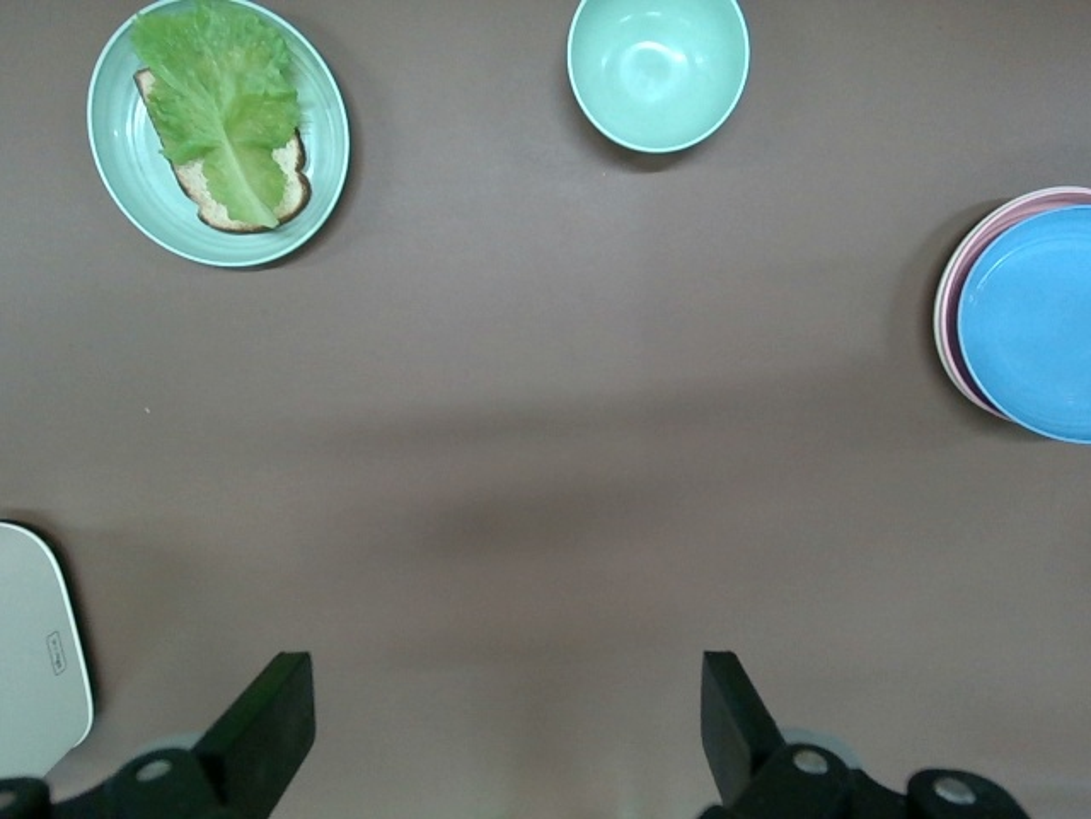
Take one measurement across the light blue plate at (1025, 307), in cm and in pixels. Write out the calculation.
Actual size ≈ 17.4 cm
Edges: (1024, 222), (1024, 425)
Size in the image = 425 - 222 = 203 px
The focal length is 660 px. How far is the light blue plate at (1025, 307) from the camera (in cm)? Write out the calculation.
Depth = focal length * actual size / size in the image = 660 * 17.4 / 203 = 56.6 cm
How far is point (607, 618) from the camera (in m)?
0.63
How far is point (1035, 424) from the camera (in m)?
0.58
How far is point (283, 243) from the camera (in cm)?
54.1
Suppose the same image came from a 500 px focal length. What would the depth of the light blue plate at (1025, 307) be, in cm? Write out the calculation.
Depth = focal length * actual size / size in the image = 500 * 17.4 / 203 = 42.9 cm
